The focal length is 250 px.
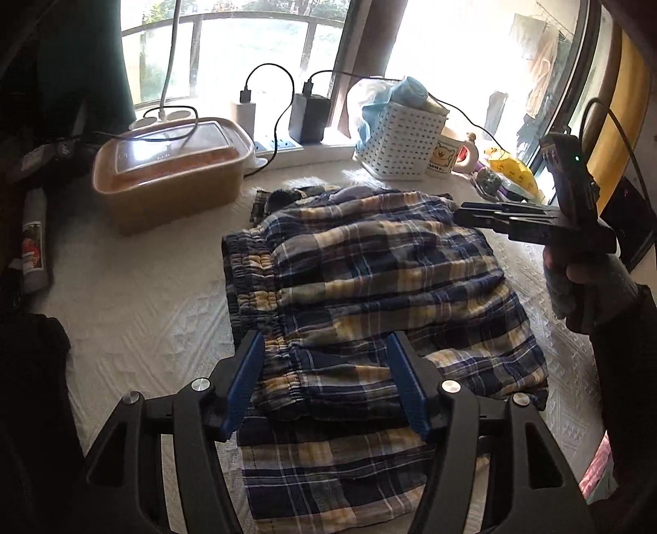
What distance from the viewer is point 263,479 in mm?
90

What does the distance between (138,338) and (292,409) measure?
0.394 ft

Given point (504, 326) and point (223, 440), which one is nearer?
point (223, 440)

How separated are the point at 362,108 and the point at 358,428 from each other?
0.341 meters

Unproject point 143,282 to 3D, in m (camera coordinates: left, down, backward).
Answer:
(0.145, 0.008, -0.164)

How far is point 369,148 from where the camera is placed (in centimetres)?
32.3

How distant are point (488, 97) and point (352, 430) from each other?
6.843 feet

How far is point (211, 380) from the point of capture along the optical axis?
7.7cm

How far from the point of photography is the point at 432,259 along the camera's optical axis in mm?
167

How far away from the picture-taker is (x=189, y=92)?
3.870 feet

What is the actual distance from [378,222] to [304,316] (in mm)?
83

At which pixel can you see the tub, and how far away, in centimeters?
(173, 180), 17.1 centimeters

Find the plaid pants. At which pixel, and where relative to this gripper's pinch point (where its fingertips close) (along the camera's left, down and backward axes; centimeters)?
[370,287], offset (-2.7, -2.6, -1.9)

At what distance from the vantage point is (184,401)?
0.211 feet

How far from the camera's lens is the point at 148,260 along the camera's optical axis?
177 mm

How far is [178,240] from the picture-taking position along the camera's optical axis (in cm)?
19.8

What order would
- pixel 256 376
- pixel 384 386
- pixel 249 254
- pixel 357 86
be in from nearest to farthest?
pixel 256 376, pixel 384 386, pixel 249 254, pixel 357 86

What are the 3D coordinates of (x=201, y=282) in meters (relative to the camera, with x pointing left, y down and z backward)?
(0.095, 0.008, -0.179)

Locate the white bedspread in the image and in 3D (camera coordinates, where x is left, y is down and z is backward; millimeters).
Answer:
[136, 325], at (137, 38, -142)
